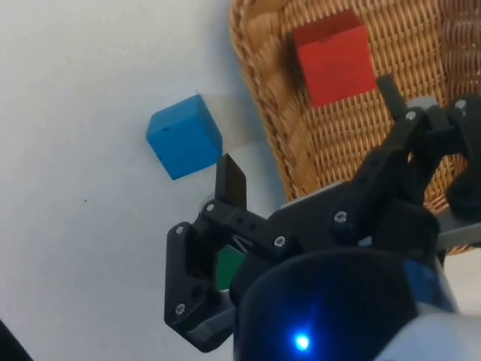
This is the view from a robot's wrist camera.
> If the arm slides the blue block @ column 183, row 136 to the right in the image, does that move it toward or away from the red block @ column 334, row 57?
Toward
> If this photo were flipped top to bottom, which half would the red block @ column 334, row 57 appear in, right or left?
Right
> With scissors working down from the picture's top, which of the red block @ column 334, row 57 or the blue block @ column 183, row 136 do they reach first?
The red block
